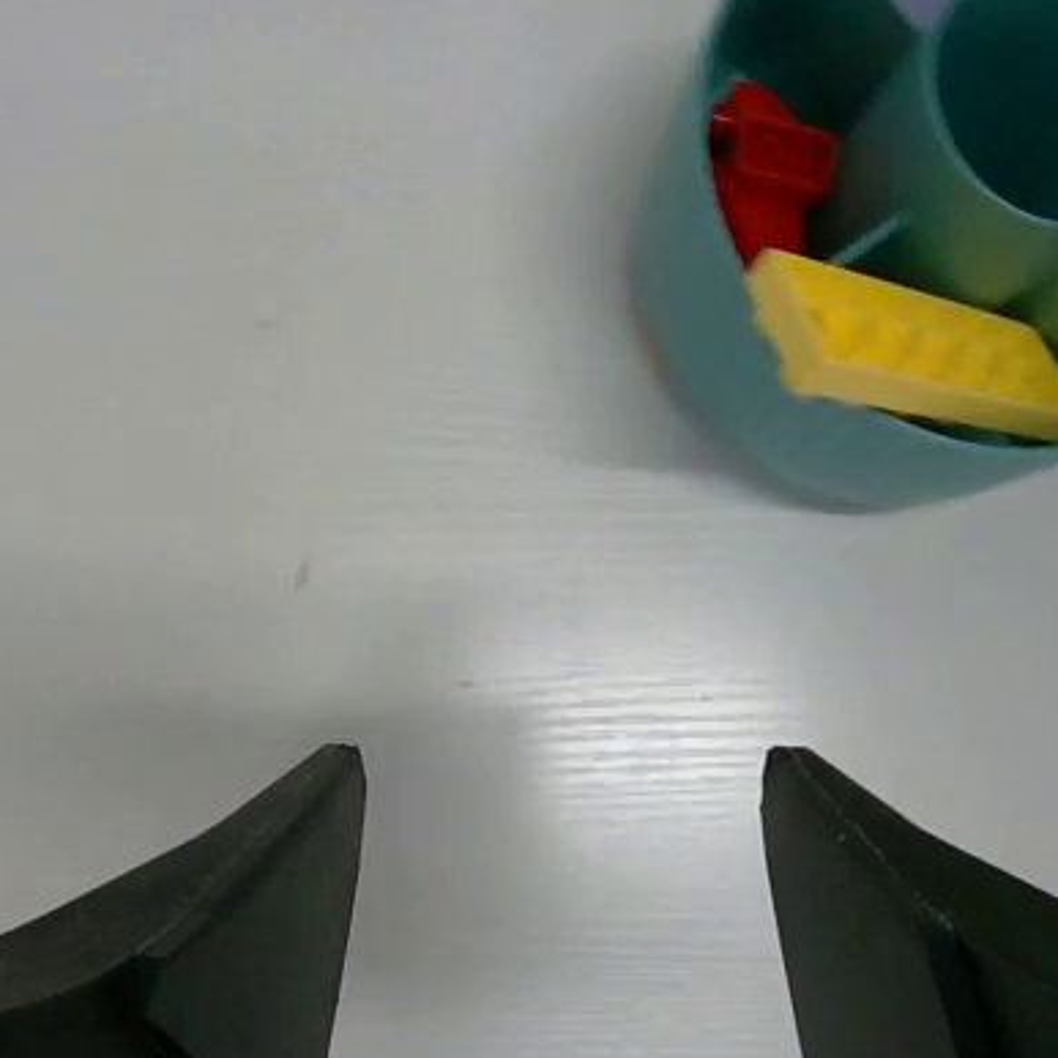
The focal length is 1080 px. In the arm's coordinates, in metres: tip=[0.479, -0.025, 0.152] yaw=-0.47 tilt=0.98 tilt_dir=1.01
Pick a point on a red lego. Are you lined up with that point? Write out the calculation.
Red lego: pixel (775, 159)
Spot straight below the gripper: (488, 762)
Gap right in the image ≈ 0.066 m
Gap up in the image ≈ 0.148 m
Image right, in the arm's axes = (cos(yaw), sin(yaw)) = (cos(-0.47), sin(-0.47)) = (0.892, -0.453)
Image up, in the arm's axes = (-sin(yaw), cos(yaw)) = (0.453, 0.892)
Move = gap right × image right + gap up × image up = 0.066 × (0.892, -0.453) + 0.148 × (0.453, 0.892) = (0.126, 0.102) m
Target = tip + move = (0.479, -0.025) + (0.126, 0.102) = (0.605, 0.077) m
Distance to move = √(0.126² + 0.102²) = 0.162 m
Lined up (within 0.02 m)? 0.162 ≥ 0.02, so no
